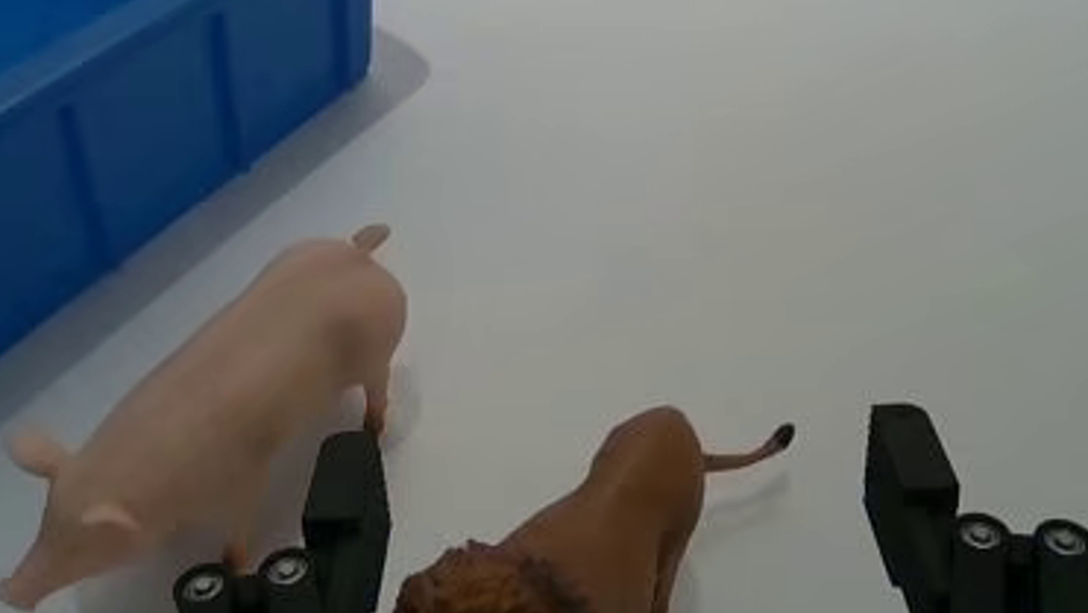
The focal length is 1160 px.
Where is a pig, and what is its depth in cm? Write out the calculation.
Pixel: (221, 423)
Edges: (14, 567), (407, 304)
Span in pixels = √((407 - 14)² + (567 - 304)²) = 473 px
Real span ≈ 8.6 cm
Distance = focal length × real span / span in pixels = 1160 × 8.6 / 473 = 21.1 cm
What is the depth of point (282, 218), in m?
0.31
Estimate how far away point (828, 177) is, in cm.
35.7
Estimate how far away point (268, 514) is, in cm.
24.6
